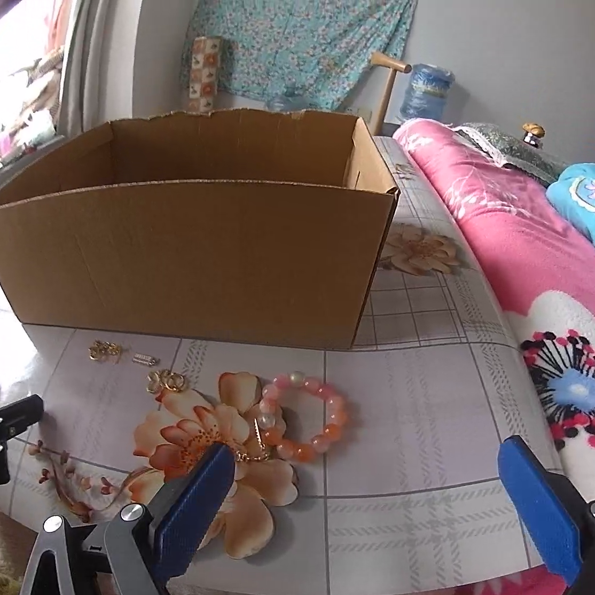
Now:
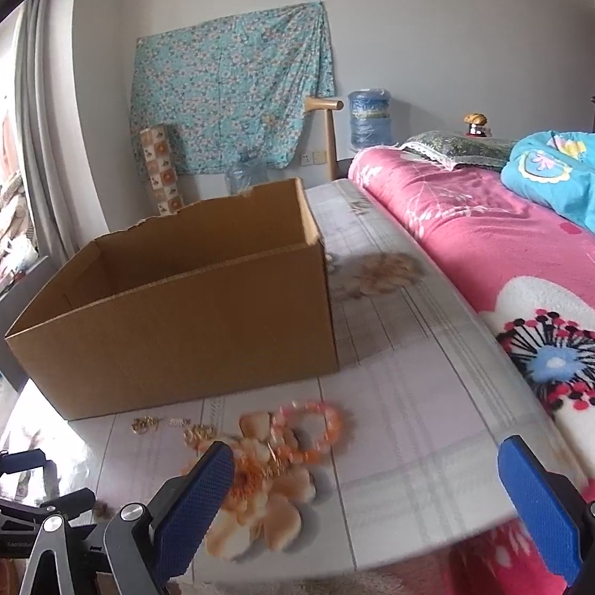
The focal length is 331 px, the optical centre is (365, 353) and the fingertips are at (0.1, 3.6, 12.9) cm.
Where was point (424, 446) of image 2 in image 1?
[434, 471]
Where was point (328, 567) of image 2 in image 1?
[296, 590]
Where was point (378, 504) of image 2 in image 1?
[368, 527]
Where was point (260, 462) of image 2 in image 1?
[235, 440]
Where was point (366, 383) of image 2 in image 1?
[381, 375]
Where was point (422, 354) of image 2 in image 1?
[451, 359]
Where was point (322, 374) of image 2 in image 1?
[331, 348]
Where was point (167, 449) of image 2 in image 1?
[125, 390]
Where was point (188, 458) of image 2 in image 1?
[148, 410]
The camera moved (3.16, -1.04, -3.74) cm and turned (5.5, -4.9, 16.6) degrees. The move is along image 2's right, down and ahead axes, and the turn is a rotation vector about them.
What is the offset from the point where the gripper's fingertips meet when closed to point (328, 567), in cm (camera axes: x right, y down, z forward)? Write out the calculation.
In image 1: (296, 590)
Lens distortion: too large to triangulate
Depth ≈ 16.4 cm
Right of the camera ≈ -2.2 cm
Down from the camera ≈ 12.6 cm
From the fingertips = (right, down, depth) - fingertips = (-2.2, 12.6, 16.4) - (0.1, 3.6, 12.9) = (-2.3, 9.0, 3.5) cm
Between the fingers? no
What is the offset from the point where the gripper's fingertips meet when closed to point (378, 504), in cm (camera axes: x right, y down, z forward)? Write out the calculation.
In image 1: (368, 527)
Lens distortion: noticeable, but triangulation still works here
Corrected for the turn = (368, 527) rotated by (-5.5, 4.9, -16.6) degrees = (455, 559)
Shift in x = 455 - 378 = 77 px
Pixels from centre = 455 - 365 = 90 px
Depth = (focal length · move right - pixels from centre · move ahead) / shift = (331 · 3.16 - 90 · (-3.74)) / 77 = (1045.96 - (-336.6)) / 77 = 1382.56 / 77 = 18.0 cm
Right of the camera ≈ 0.7 cm
Down from the camera ≈ 8.9 cm
From the fingertips = (right, down, depth) - fingertips = (0.7, 8.9, 18.0) - (0.1, 3.6, 12.9) = (0.6, 5.3, 5.1) cm
Between the fingers? no
